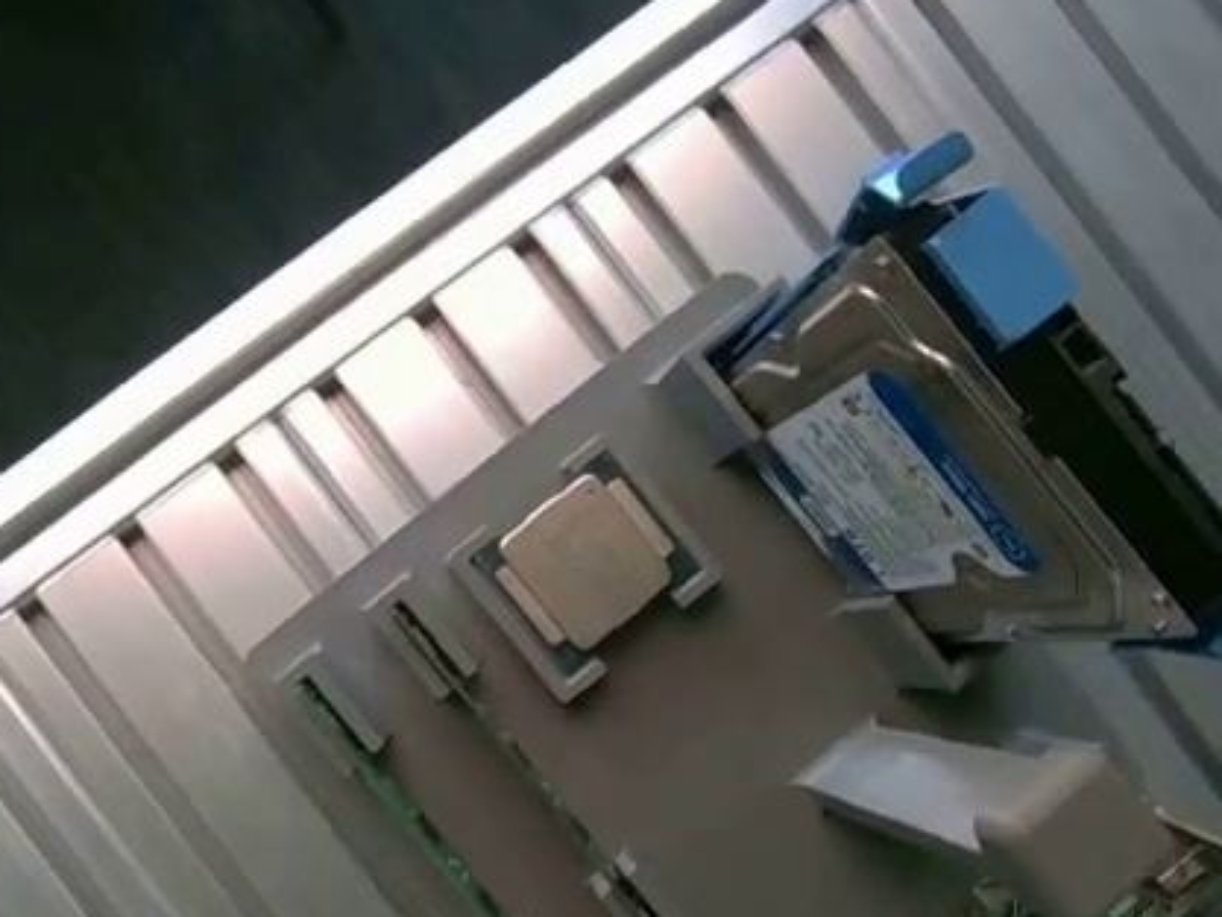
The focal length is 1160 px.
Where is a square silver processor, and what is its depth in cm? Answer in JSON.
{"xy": [584, 563], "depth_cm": 35.4}
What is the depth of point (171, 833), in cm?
37.0
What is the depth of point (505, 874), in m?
0.364
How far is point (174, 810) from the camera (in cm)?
37.1
